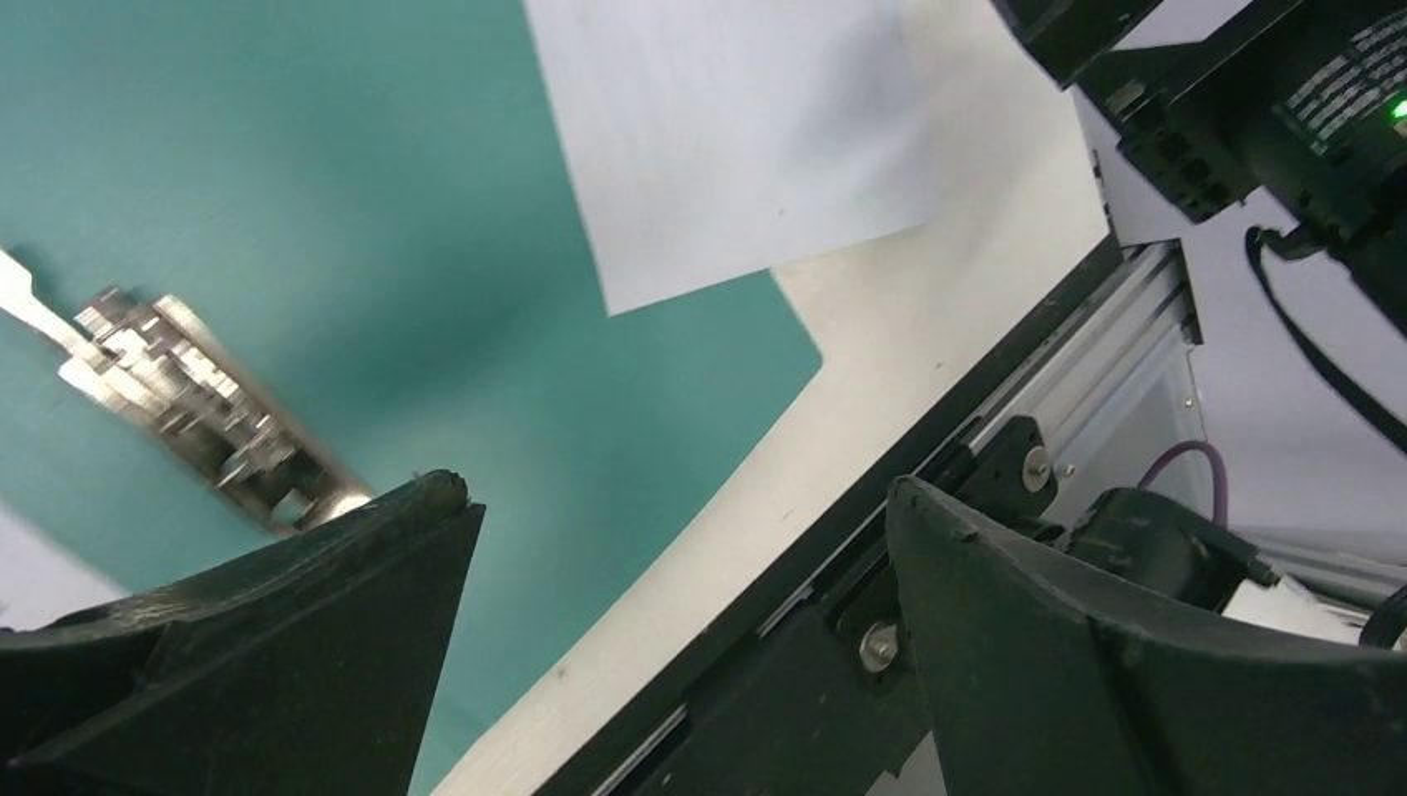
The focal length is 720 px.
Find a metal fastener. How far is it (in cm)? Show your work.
Pixel: (199, 398)
Edge pixels: (143, 429), (213, 336)
Size in pixels = sqrt((213 - 143)^2 + (429 - 336)^2) = 116 px
Actual size: about 3.6 cm
Depth = focal length * actual size / size in pixels = 720 * 3.6 / 116 = 22.3 cm
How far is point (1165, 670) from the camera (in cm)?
5.9
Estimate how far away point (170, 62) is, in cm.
22.3
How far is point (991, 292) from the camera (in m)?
0.441
